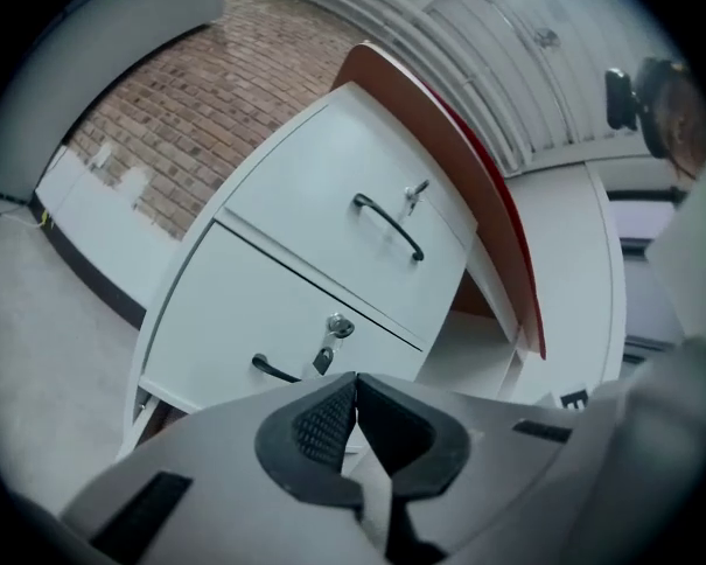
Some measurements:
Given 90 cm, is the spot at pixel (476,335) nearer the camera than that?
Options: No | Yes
Yes
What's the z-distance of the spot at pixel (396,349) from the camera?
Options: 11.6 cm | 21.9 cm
21.9 cm
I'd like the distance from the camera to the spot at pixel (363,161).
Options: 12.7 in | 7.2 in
7.2 in
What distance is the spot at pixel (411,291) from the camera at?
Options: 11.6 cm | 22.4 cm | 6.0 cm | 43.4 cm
22.4 cm
